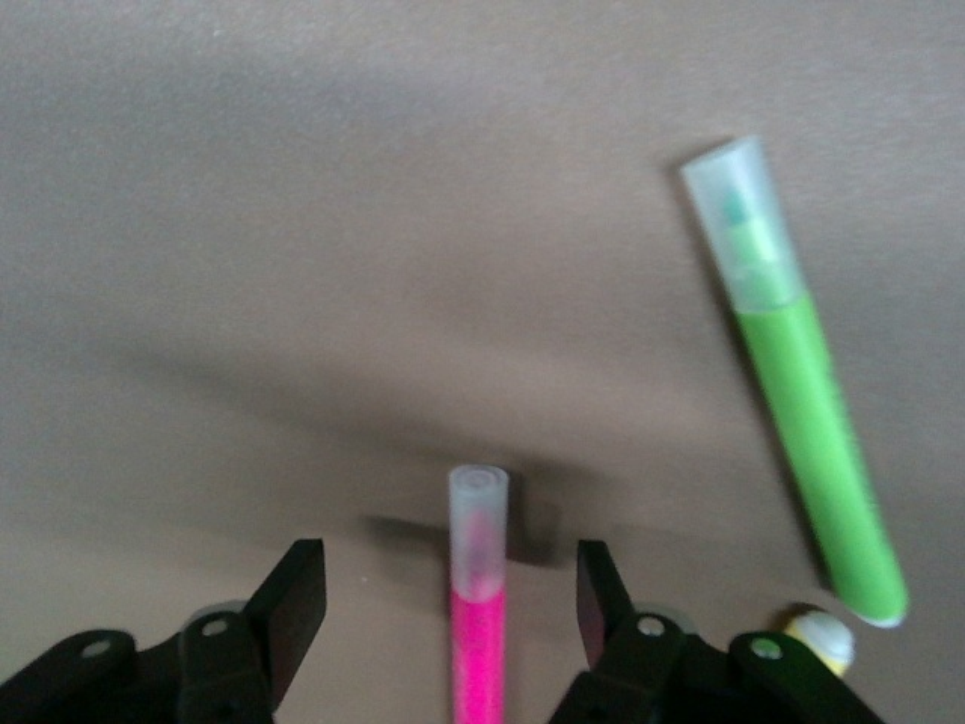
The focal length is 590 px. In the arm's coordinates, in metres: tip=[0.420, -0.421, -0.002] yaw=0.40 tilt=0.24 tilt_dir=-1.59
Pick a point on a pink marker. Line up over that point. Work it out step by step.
Pink marker: pixel (477, 486)
Spot straight below the gripper: (451, 585)
Offset right in the picture: about 0.008 m
Offset up in the picture: about 0.031 m
Picture right, in the arm's axes = (cos(yaw), sin(yaw)) = (cos(0.40), sin(0.40)) = (0.921, 0.389)
Picture up, in the arm's axes = (-sin(yaw), cos(yaw)) = (-0.389, 0.921)
Move = offset right * picture right + offset up * picture up = 0.008 * (0.921, 0.389) + 0.031 * (-0.389, 0.921) = (-0.005, 0.032) m
Target = tip + move = (0.420, -0.421) + (-0.005, 0.032) = (0.415, -0.389) m
Length of the move = sqrt((-0.005)^2 + 0.032^2) = 0.032 m
Already lined up (within 0.02 m)? 0.032 >= 0.02, so no
